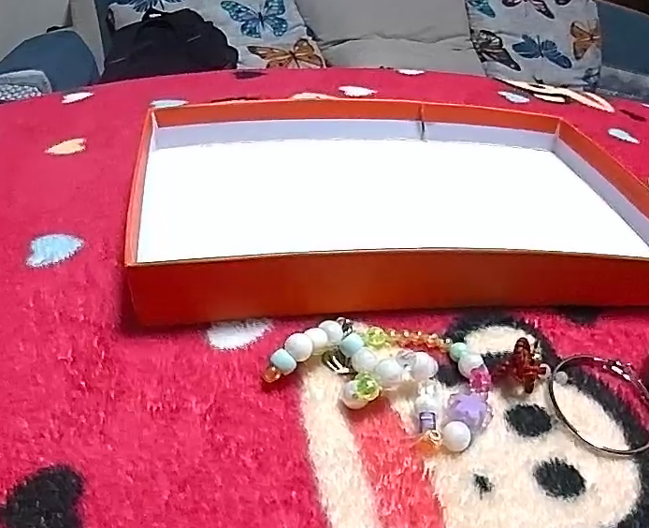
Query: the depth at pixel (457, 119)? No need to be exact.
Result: About 46 cm
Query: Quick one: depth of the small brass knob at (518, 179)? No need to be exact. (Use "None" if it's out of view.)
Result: None
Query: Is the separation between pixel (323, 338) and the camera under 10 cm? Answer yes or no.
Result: No
